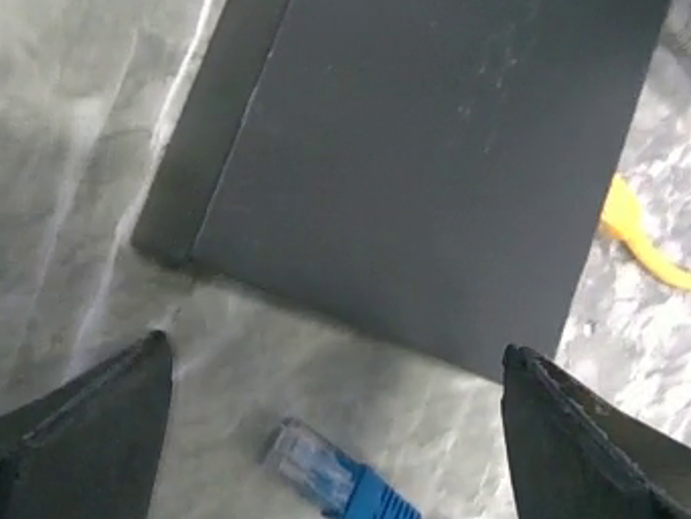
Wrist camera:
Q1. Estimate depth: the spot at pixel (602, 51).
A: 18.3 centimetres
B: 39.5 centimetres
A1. A

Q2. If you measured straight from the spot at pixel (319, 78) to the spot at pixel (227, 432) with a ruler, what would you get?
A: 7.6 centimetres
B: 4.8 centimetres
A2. A

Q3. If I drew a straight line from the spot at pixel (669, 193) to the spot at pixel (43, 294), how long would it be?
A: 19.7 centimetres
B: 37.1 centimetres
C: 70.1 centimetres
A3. A

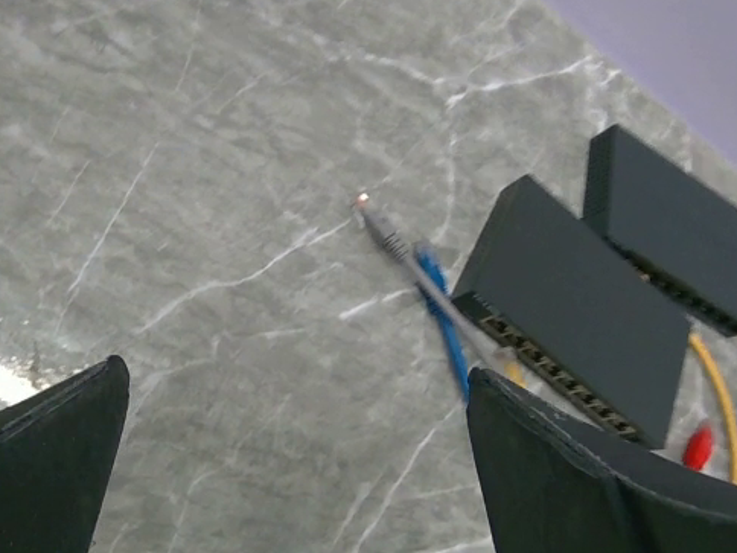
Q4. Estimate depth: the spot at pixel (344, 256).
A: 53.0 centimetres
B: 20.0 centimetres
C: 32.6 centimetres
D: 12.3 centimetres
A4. C

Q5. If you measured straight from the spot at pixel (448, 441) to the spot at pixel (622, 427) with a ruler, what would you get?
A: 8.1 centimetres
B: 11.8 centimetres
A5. B

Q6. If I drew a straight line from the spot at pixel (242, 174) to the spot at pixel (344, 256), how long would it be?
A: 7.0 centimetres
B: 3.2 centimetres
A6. A

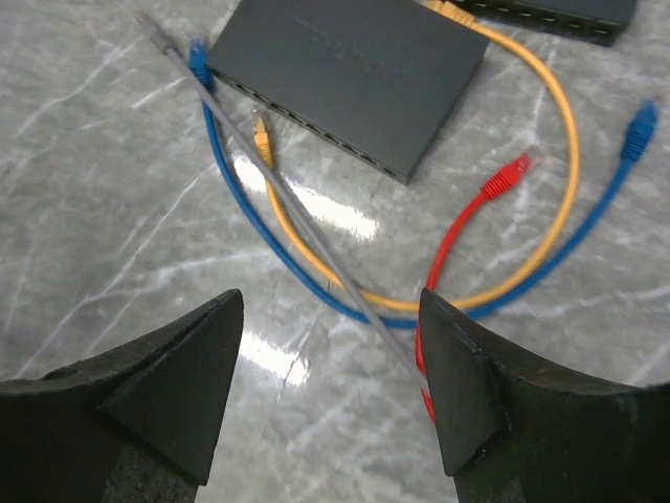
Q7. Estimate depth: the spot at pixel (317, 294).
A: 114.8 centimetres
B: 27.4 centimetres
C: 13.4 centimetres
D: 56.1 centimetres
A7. B

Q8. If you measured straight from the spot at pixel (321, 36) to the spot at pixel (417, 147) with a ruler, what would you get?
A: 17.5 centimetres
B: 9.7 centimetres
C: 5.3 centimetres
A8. B

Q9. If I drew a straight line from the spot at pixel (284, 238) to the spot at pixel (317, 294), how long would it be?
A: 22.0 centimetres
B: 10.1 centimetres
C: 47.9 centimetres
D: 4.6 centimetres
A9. D

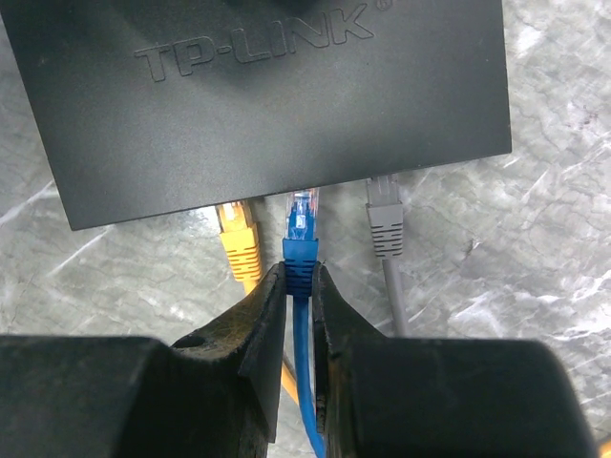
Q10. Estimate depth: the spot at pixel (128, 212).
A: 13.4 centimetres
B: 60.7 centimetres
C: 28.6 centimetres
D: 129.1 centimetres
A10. A

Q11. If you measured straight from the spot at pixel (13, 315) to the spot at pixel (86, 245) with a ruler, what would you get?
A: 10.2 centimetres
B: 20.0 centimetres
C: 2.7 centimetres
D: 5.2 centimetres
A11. D

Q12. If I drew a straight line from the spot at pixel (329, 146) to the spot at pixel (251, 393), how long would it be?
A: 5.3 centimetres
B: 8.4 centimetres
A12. B

